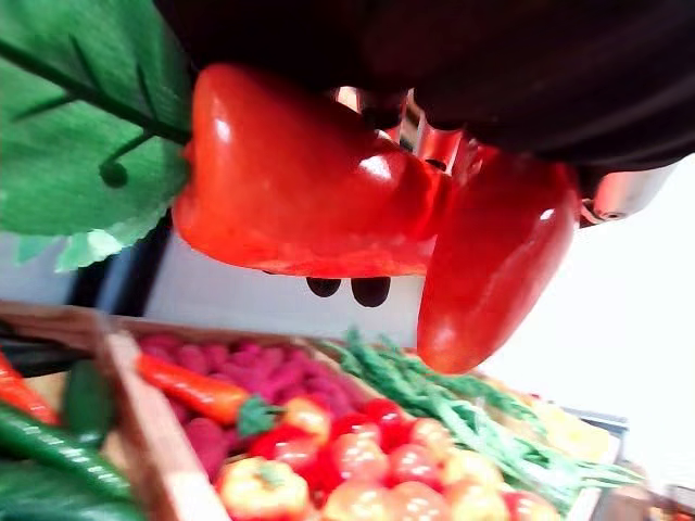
In this picture, how far from the camera is the carrot at pixel x=193, y=389? No need to be exact.

311 mm

Estimate depth: the spot at pixel x=137, y=493. No need to be exact.

221 mm

What's the z-distance of the spot at pixel x=454, y=89 from the camera? No need to be exact.

61 mm

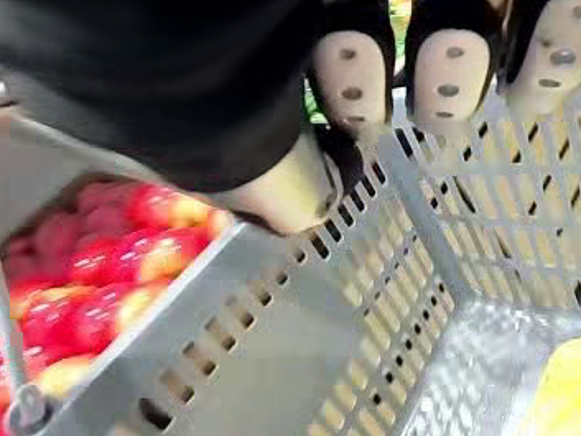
In this picture, how far from the camera is the grey slotted basket at pixel x=265, y=379? No need to be exact.

268 mm

Estimate depth: the spot at pixel x=567, y=209. No need to be exact.

261 mm

What's the z-distance of the spot at pixel x=216, y=186 from the camera? No need to be exact.

86 mm

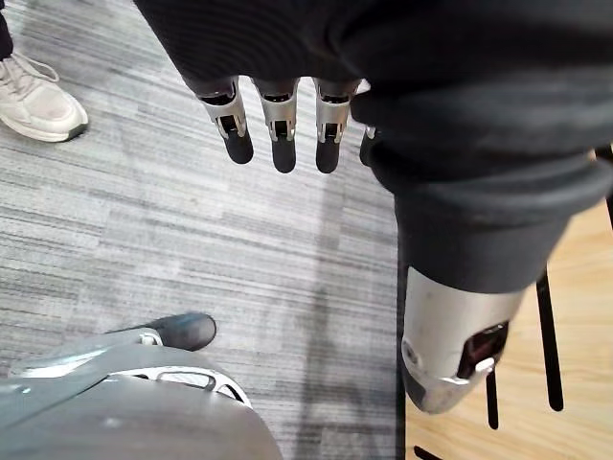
In this picture, how far from the camera is the spot at pixel x=254, y=287? No need to be exact.

602 mm

Estimate depth: the grey floor at pixel x=144, y=240. No need to be exact.

561 mm

What's the z-distance of the spot at pixel x=384, y=401 from the camera? No need to be exact.

623 mm

